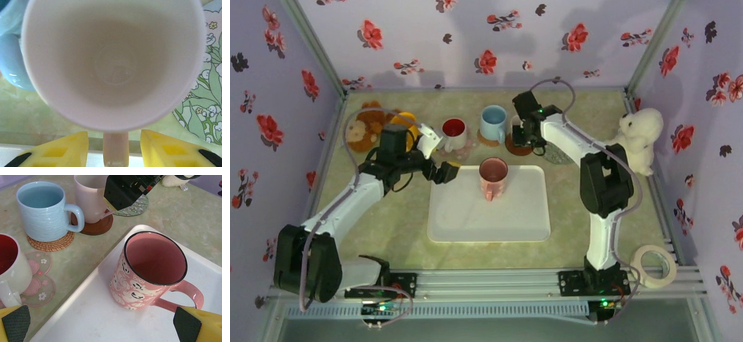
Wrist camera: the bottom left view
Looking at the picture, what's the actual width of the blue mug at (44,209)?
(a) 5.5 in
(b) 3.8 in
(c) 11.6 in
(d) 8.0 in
(b) 3.8 in
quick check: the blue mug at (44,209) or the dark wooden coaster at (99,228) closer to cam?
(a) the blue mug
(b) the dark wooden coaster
(a) the blue mug
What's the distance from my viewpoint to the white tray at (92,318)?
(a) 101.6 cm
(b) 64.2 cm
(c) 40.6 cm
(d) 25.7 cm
(d) 25.7 cm
